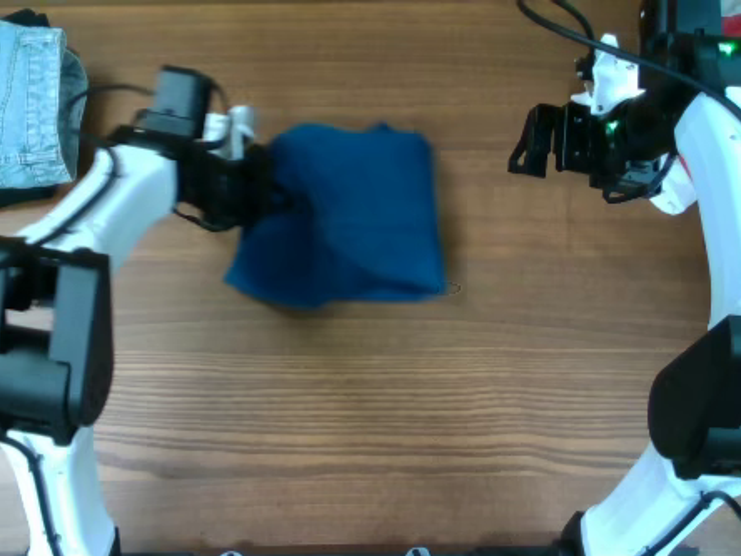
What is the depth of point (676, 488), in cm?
53.8
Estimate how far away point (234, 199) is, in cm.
82.0
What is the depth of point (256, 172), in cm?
81.8
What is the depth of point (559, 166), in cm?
70.9
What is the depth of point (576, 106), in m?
0.715
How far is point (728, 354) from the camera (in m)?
0.442
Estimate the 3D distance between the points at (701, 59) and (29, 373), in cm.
51.6
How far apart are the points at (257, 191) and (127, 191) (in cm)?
23.3
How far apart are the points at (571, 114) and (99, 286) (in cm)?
46.9
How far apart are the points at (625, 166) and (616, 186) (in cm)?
4.3
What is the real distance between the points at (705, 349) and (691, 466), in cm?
8.8
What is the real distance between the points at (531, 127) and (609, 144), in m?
0.077
